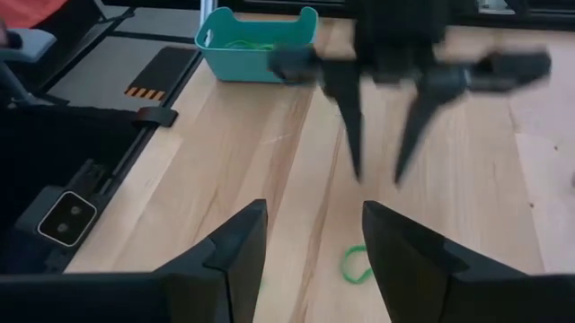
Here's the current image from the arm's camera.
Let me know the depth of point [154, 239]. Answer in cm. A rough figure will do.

Estimated at 28 cm.

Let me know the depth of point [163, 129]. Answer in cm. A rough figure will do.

Estimated at 37 cm.

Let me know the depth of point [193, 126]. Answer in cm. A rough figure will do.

Estimated at 37 cm.

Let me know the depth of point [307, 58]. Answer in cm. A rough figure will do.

Estimated at 21 cm.

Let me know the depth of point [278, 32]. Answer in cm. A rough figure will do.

Estimated at 43 cm.

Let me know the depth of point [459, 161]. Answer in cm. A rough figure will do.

Estimated at 31 cm.

